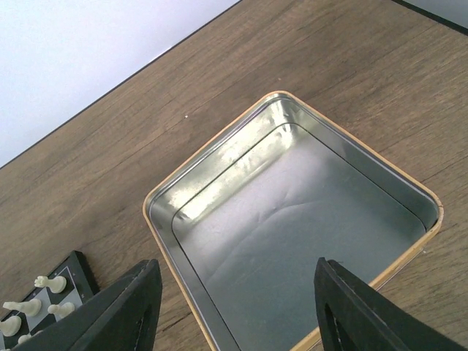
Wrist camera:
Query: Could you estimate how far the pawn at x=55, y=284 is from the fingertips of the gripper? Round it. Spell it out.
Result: Thirty centimetres.
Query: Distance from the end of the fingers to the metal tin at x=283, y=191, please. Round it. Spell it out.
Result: Twenty centimetres.
